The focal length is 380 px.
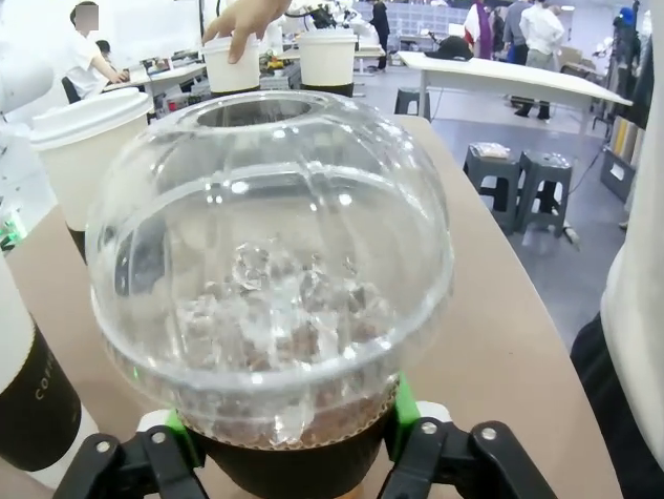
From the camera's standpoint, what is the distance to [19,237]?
1.936ft

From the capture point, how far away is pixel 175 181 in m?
0.081

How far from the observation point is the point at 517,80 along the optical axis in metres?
1.428

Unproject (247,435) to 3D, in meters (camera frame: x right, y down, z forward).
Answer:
(-0.020, 0.044, 0.082)

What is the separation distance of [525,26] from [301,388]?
501.6 centimetres

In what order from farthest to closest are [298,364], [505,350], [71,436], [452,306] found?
[452,306]
[505,350]
[71,436]
[298,364]

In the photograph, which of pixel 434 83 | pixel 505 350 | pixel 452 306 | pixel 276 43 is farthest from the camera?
pixel 276 43

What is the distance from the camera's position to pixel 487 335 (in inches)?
9.83

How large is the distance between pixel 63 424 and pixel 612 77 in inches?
193.03

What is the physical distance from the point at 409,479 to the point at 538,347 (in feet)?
0.687

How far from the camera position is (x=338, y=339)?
0.245 feet

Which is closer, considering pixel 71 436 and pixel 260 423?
pixel 260 423

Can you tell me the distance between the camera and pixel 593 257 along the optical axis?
5.653 ft

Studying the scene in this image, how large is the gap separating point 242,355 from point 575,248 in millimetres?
2206

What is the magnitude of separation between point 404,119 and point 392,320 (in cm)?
68.3

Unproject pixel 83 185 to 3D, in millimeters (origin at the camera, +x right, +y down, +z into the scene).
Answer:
(-149, -39, 192)

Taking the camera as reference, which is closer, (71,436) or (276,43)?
(71,436)

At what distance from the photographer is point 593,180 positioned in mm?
2626

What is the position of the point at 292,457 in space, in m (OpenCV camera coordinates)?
(-0.010, 0.054, 0.088)

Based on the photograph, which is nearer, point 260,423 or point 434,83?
point 260,423

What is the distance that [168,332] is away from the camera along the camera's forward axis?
74mm

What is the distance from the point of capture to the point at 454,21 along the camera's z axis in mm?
5043

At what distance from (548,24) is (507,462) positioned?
4.780 m
